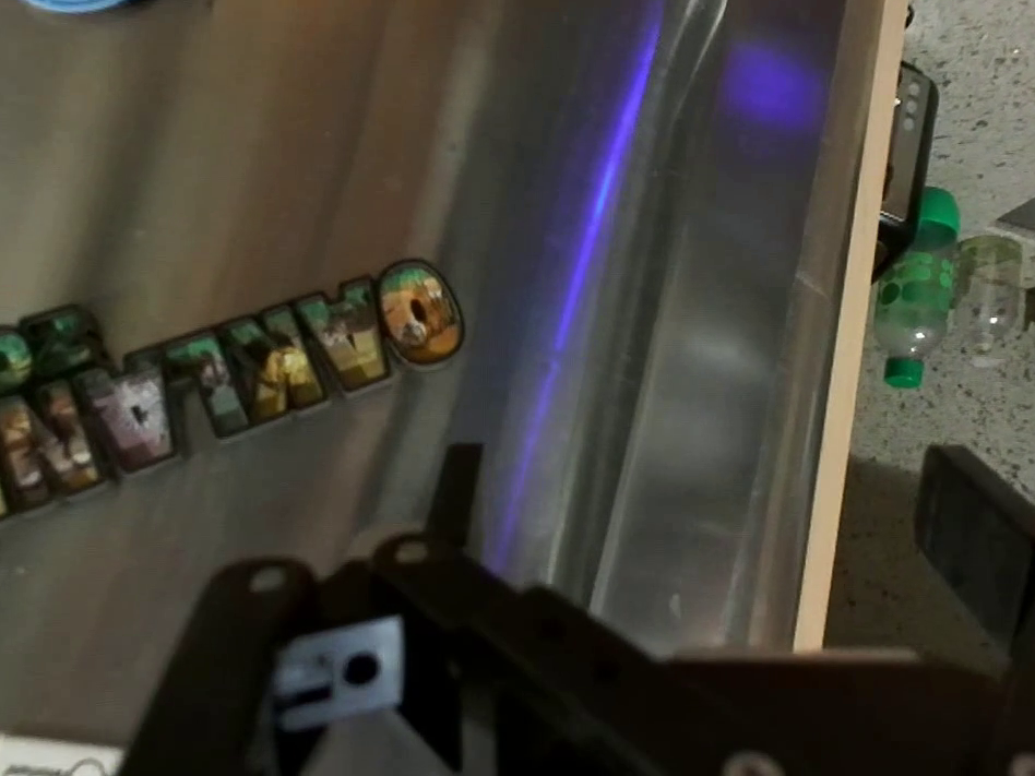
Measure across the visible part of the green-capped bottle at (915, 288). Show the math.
True span ≈ 26.8 cm
Endpoints: (901, 388), (931, 188)
Apparent span = √((931 − 901)² + (388 − 188)²) = 202 px
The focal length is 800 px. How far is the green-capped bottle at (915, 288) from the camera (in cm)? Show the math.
Distance = focal length × true span / apparent span = 800 × 26.8 / 202 = 106.1 cm
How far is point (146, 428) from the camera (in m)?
0.22
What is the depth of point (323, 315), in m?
0.24
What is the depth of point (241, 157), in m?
0.25
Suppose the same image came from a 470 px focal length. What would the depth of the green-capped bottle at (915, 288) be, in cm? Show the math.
Distance = focal length × true span / apparent span = 470 × 26.8 / 202 = 62.4 cm
